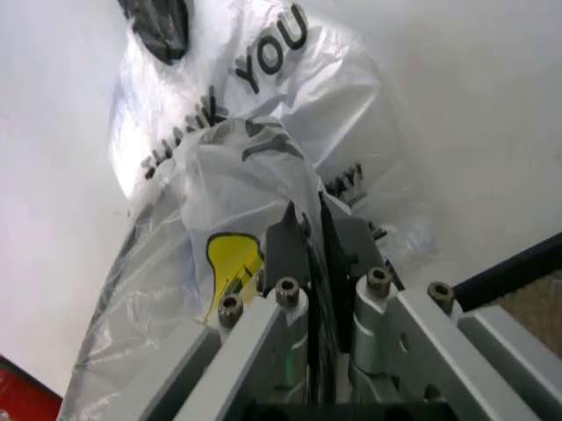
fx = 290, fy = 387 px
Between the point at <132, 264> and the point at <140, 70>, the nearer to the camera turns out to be the point at <132, 264>.
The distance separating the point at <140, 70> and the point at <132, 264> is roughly 7.8 in.
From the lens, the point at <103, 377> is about 7.7 in away.
